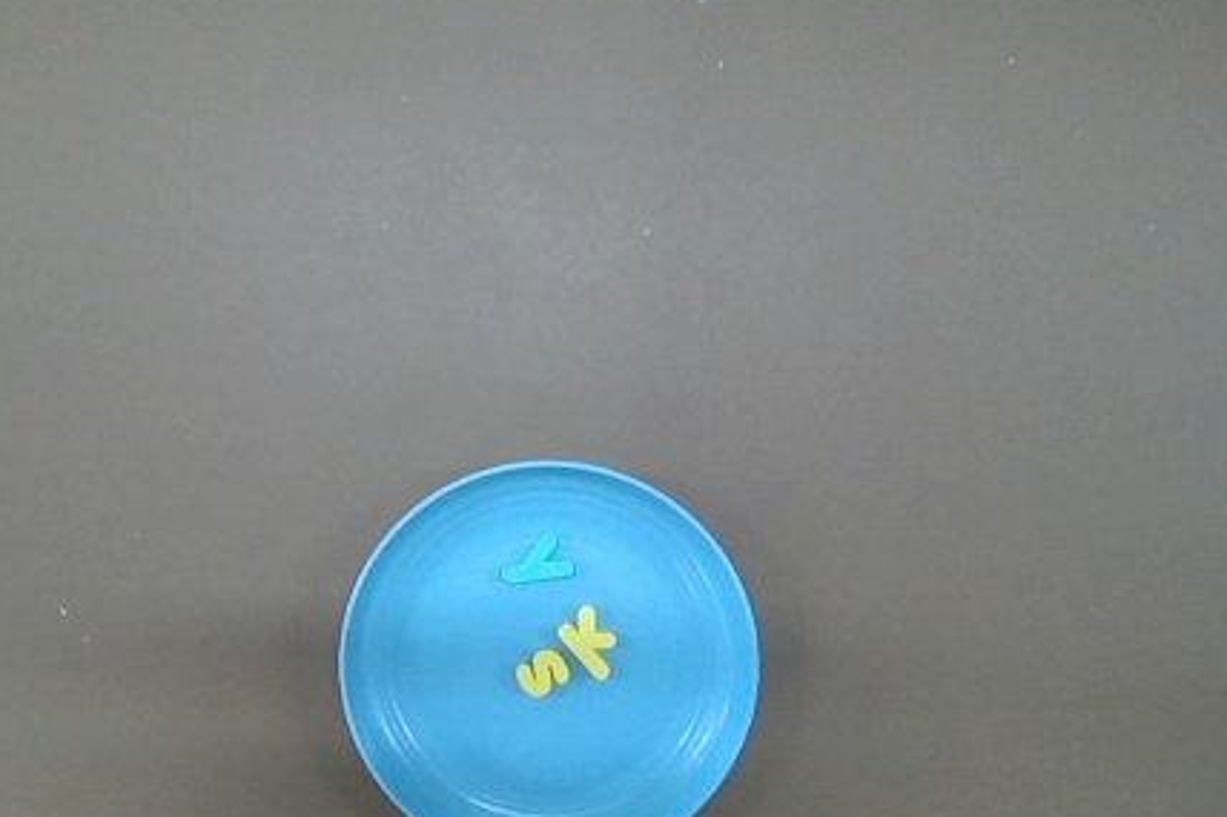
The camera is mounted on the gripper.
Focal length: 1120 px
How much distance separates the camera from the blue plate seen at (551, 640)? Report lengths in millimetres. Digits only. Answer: 541
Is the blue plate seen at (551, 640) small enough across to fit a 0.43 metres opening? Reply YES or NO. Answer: YES
